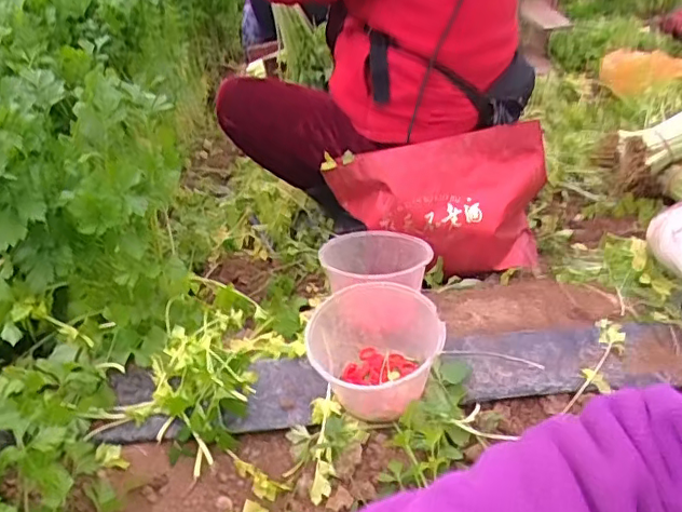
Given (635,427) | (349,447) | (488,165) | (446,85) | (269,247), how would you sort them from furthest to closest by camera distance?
(269,247), (446,85), (488,165), (349,447), (635,427)

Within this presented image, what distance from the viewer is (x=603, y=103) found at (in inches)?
91.77

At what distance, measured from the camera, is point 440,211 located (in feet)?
3.383

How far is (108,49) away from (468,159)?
0.975 m

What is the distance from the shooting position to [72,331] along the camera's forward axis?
803mm

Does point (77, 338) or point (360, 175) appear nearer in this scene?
point (77, 338)

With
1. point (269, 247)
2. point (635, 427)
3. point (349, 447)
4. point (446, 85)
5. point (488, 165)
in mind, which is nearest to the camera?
point (635, 427)

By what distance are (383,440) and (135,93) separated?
57.6cm

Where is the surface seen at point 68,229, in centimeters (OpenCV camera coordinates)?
(-35.3, -3.4, 80.0)

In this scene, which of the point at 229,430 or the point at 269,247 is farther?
the point at 269,247

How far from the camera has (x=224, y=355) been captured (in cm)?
80.2

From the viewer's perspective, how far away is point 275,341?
2.798 feet

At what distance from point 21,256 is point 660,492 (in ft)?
2.538

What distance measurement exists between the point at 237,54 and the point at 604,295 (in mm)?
2196

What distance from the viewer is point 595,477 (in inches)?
10.10

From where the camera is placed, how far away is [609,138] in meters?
1.662

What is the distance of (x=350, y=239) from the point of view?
38.09 inches

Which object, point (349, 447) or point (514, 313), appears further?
point (514, 313)

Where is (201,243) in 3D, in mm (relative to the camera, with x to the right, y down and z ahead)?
(-296, -26, 1308)

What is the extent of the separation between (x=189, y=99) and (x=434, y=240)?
4.178 ft

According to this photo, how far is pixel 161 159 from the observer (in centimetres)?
89.6

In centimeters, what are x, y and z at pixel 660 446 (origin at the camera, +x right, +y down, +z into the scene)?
(13.2, 7.9, 25.5)

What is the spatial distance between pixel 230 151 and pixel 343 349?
1088mm
